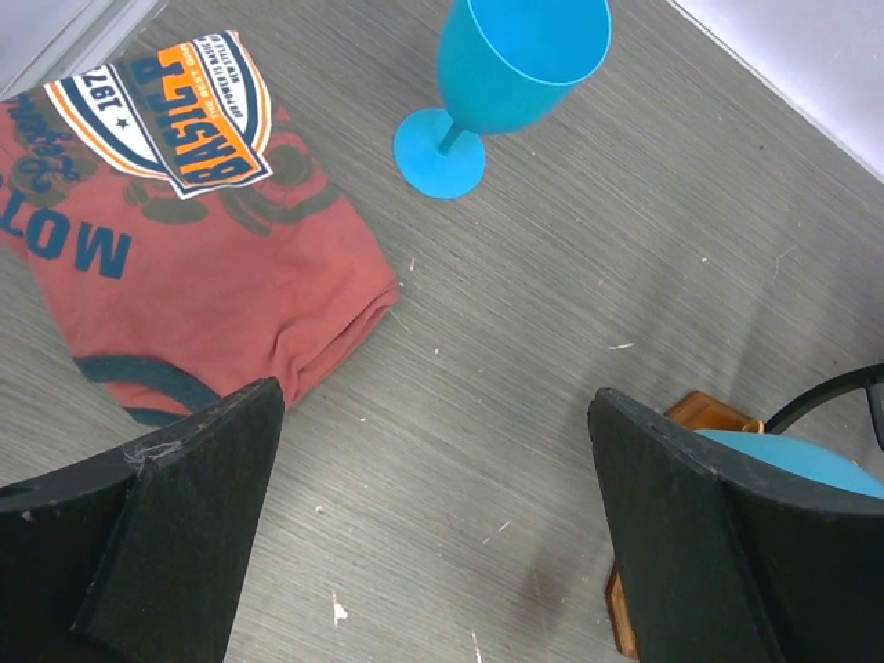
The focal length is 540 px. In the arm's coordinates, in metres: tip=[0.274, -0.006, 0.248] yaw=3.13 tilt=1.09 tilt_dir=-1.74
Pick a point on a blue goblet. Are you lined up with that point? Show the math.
Blue goblet: at (535, 47)
Where the gripper would land if lowered straight down: (334, 417)
Gap right in the image ≈ 0.096 m
Gap up in the image ≈ 0.222 m
Image right, in the arm's axes = (cos(yaw), sin(yaw)) = (cos(3.13), sin(3.13)) = (-1.000, 0.012)
Image up, in the arm's axes = (-sin(yaw), cos(yaw)) = (-0.012, -1.000)
Move = gap right × image right + gap up × image up = 0.096 × (-1.000, 0.012) + 0.222 × (-0.012, -1.000) = (-0.099, -0.221) m
New position = tip + move = (0.274, -0.006) + (-0.099, -0.221) = (0.175, -0.227) m
Length of the move = √((-0.099)² + (-0.221)²) = 0.242 m
Lined up (within 0.02 m)? 0.242 ≥ 0.02, so no
